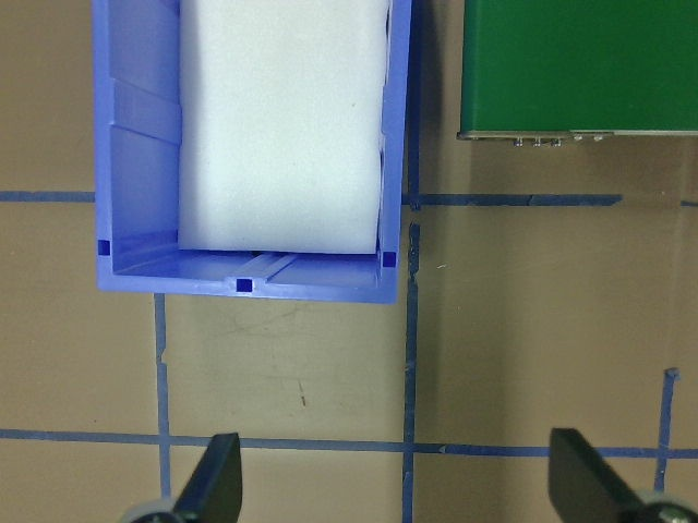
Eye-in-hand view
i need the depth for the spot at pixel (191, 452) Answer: Roughly 49.7 cm
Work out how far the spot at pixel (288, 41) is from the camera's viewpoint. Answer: Roughly 41.1 cm
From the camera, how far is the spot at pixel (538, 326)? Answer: Roughly 45.8 cm
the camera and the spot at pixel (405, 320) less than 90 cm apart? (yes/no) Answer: Yes
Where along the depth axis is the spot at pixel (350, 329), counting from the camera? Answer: Roughly 47.0 cm
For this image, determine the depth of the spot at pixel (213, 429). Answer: Roughly 49.2 cm
